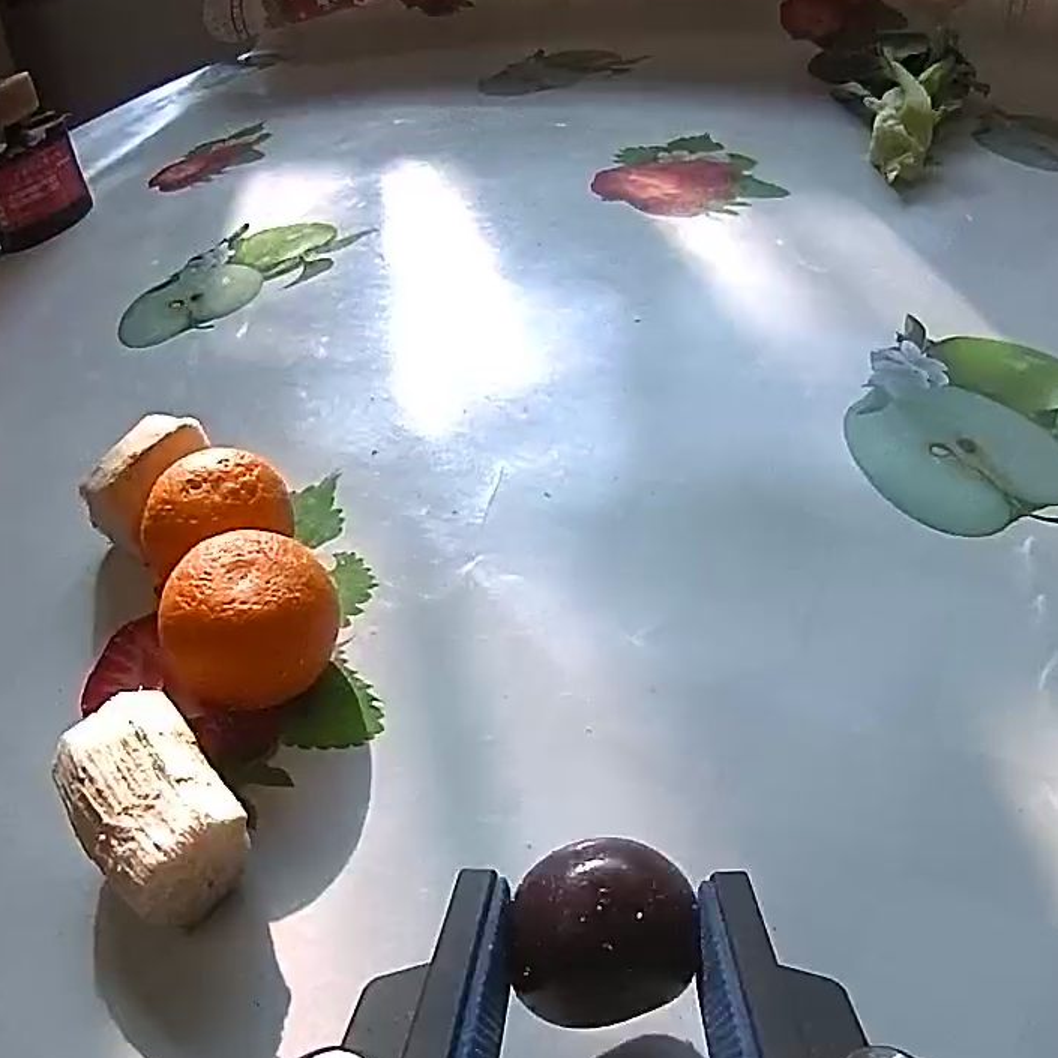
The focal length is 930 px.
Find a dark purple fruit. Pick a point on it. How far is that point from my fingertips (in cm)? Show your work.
Where the fingertips would meet: pixel (603, 915), depth ≈ 12.9 cm
Dark purple fruit: pixel (601, 929), depth ≈ 11.4 cm
Forward = object depth − fingertip depth = 11.4 − 12.9 = -1.5 cm
Right of the fingertips ≈ 0.0 cm
Down from the fingertips ≈ -0.2 cm
Total distance = √(forward² + right² + down²) = √((-1.5)² + 0.0² + (-0.2)²) = 1.5 cm
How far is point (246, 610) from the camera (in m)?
0.159
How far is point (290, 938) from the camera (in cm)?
14.7
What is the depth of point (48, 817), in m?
0.165
